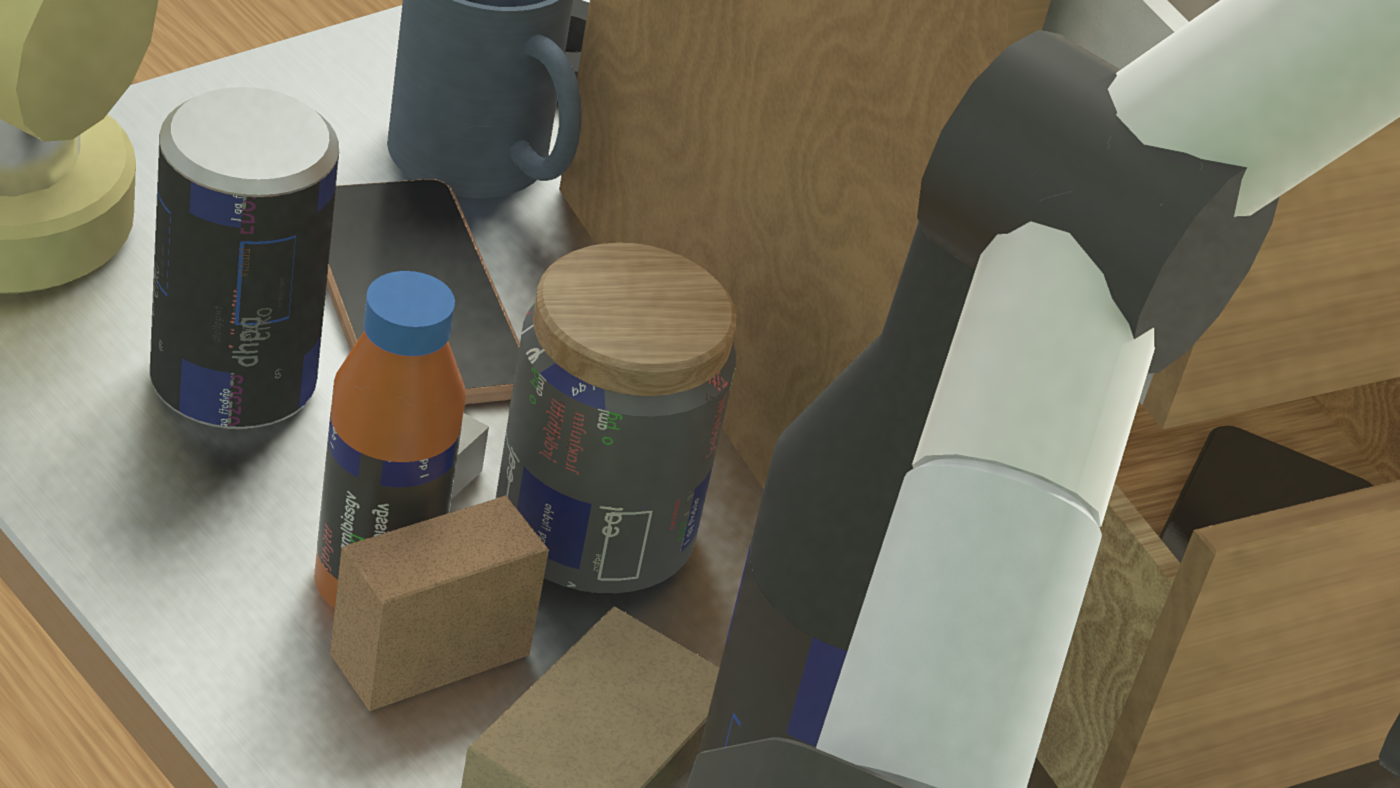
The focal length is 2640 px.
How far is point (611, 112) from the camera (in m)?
1.123
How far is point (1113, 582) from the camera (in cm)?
88.7
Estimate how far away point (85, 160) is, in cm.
108.8
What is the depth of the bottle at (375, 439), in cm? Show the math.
Real size ≈ 4.6 cm
Opposite edges: (328, 434), (458, 449)
Apparent size = √((458 − 328)² + (449 − 434)²) = 131 px
Depth = focal length × real size ÷ apparent size = 2640 × 4.6 ÷ 131 = 92.7 cm
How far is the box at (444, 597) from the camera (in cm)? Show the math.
Real size ≈ 8.0 cm
Opposite edges: (332, 637), (545, 562)
Apparent size = √((545 − 332)² + (637 − 562)²) = 226 px
Depth = focal length × real size ÷ apparent size = 2640 × 8.0 ÷ 226 = 93.5 cm
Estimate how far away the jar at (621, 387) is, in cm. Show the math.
Real size ≈ 13.1 cm
Opposite edges: (588, 591), (645, 245)
Apparent size = √((645 − 588)² + (591 − 245)²) = 351 px
Depth = focal length × real size ÷ apparent size = 2640 × 13.1 ÷ 351 = 98.5 cm
